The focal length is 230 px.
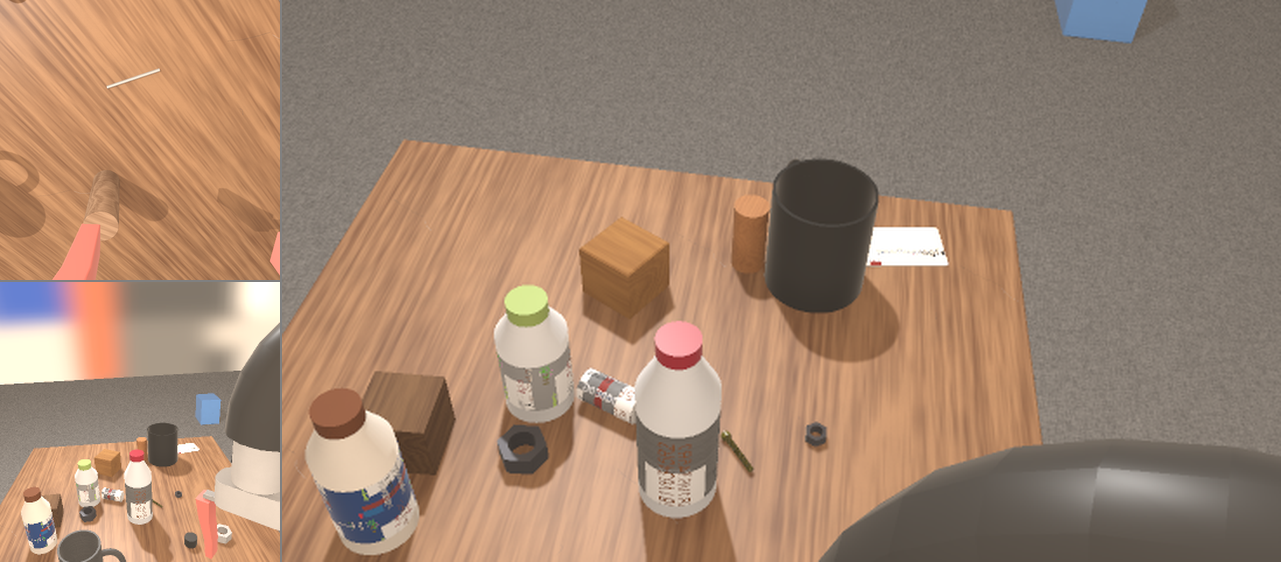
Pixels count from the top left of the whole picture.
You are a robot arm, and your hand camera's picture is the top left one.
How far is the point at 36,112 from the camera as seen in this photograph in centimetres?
24.4

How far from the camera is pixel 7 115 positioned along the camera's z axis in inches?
9.57

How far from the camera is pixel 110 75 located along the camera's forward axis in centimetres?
23.7

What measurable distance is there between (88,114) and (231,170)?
7.09 inches

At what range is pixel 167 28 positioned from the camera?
0.740 ft

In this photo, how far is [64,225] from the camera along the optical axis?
0.296m

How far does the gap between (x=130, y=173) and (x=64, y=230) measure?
11.7 cm

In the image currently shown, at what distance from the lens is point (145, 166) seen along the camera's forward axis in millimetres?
275

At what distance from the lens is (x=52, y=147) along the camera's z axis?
25.8 cm

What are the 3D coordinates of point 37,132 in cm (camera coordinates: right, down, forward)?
(-11.2, -0.8, 25.2)

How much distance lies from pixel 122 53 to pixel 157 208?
18.7 centimetres

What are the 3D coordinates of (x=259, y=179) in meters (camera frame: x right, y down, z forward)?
(0.147, 0.049, 0.292)

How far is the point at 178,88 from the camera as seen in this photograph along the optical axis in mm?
246

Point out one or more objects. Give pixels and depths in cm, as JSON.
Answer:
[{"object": "cylinder", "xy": [104, 204], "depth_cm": 21.1}]

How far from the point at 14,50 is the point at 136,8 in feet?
0.406
